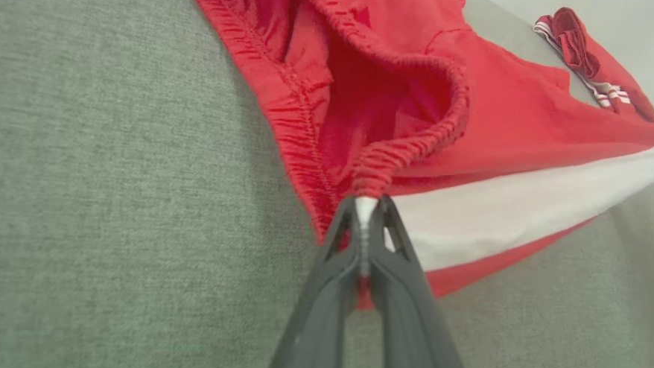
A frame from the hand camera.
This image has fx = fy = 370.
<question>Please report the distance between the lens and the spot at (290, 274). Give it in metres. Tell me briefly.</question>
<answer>The spot at (290, 274) has a depth from the camera of 0.140 m.</answer>
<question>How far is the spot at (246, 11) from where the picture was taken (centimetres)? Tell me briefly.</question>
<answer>The z-distance from the camera to the spot at (246, 11) is 18.4 cm.</answer>
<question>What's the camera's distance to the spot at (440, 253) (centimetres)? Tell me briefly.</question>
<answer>The z-distance from the camera to the spot at (440, 253) is 13.2 cm.</answer>
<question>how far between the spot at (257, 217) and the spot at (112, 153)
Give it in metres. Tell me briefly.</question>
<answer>The distance from the spot at (257, 217) to the spot at (112, 153) is 0.054 m.</answer>
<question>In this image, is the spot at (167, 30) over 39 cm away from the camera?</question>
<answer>nope</answer>
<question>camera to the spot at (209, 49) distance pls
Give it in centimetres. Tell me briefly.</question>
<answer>The spot at (209, 49) is at a depth of 16.8 cm.</answer>
